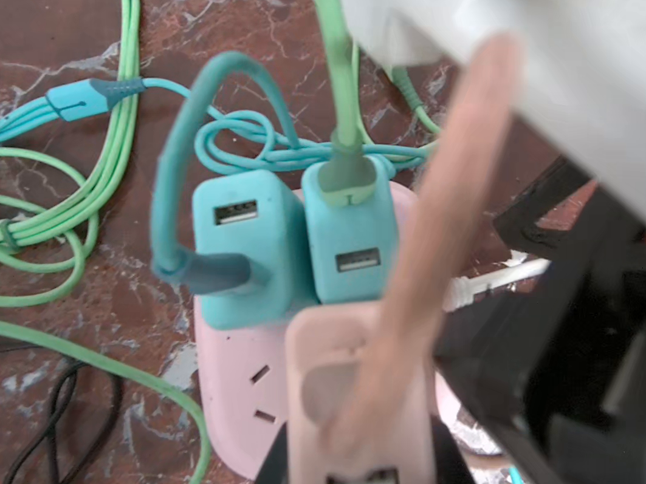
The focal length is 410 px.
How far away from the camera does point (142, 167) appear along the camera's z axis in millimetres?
207

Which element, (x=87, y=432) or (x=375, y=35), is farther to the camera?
(x=87, y=432)

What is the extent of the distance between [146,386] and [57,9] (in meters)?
0.186

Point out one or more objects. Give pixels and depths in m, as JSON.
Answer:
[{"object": "pink socket block", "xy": [238, 387], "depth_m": 0.157}]

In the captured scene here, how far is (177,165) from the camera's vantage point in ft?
0.233

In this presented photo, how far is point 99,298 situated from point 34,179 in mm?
64

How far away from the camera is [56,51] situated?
0.221m

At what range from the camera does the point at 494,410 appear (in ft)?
0.206

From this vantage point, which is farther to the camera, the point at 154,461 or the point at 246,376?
the point at 154,461

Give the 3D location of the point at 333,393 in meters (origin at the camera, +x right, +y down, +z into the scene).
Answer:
(0.002, 0.025, 0.074)

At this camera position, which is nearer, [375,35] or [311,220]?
[375,35]

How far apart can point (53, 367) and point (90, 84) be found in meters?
0.117

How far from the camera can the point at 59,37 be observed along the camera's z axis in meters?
0.222

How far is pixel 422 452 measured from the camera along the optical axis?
0.073 m

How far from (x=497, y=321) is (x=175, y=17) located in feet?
0.725

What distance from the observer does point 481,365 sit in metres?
0.066

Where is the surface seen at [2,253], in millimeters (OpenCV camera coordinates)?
(-134, 4, 191)

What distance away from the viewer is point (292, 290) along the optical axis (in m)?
0.114
